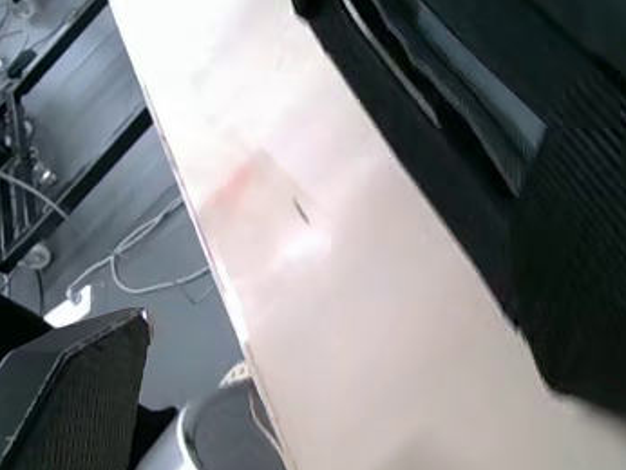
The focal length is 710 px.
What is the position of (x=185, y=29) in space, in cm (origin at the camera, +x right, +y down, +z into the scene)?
(-5.1, -8.1, 28.9)

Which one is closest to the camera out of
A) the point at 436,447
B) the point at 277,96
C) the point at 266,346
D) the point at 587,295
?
the point at 587,295

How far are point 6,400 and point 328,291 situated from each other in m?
0.10

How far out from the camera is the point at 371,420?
13.8 centimetres

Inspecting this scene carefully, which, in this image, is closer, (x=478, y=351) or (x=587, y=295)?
(x=587, y=295)

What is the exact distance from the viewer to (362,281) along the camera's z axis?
0.16m

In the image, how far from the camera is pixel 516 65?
10.0 centimetres

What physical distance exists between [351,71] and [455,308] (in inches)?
3.12

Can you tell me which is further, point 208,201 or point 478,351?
point 208,201

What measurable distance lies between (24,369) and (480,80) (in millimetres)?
81

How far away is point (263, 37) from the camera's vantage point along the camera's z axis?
0.807ft

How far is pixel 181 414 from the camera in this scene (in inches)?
13.62

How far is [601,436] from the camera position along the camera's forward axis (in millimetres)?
108

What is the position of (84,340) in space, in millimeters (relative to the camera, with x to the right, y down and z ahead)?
(-26, 12, 81)

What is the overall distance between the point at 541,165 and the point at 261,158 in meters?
0.13

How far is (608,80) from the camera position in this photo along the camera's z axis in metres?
0.09

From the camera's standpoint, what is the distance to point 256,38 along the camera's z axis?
0.25 m

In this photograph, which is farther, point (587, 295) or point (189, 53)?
point (189, 53)

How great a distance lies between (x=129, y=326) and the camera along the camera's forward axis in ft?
0.31

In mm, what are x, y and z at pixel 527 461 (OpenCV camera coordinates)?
(35, 37, 114)

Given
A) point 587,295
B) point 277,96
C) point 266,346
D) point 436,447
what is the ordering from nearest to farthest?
point 587,295 → point 436,447 → point 266,346 → point 277,96
